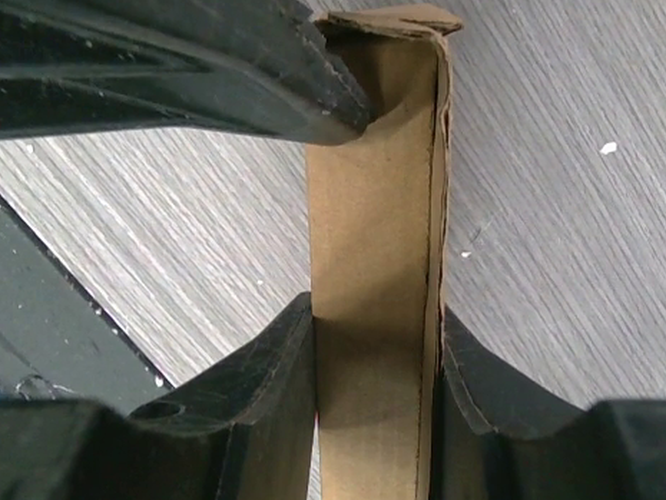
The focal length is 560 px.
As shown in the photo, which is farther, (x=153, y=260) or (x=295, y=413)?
(x=153, y=260)

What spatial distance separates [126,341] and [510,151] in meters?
0.164

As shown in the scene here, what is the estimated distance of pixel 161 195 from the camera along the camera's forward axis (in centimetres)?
20.7

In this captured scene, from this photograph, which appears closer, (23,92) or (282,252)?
(23,92)

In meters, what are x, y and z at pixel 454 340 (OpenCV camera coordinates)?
(0.024, 0.018, 0.108)

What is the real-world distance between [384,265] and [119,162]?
0.422ft

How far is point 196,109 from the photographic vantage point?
0.084m

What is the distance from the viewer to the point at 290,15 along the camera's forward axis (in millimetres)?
66

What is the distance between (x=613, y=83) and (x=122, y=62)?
16.8 cm

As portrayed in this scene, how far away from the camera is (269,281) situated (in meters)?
0.215

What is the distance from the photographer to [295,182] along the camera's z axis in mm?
201

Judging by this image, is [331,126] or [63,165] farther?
[63,165]

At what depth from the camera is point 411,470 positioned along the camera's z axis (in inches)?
5.14

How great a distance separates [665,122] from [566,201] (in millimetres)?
42

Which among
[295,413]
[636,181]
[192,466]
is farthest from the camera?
[636,181]

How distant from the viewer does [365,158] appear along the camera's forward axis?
108mm

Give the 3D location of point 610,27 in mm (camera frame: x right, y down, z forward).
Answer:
(90, -72, 173)

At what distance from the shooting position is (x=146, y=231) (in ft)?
0.696

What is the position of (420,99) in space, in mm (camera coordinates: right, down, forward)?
(16, -27, 101)

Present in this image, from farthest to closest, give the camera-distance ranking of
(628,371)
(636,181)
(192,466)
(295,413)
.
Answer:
(628,371) → (636,181) → (295,413) → (192,466)

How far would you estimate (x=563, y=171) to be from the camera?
0.623ft

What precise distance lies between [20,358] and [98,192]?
80 millimetres

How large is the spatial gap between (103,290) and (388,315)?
0.470 feet
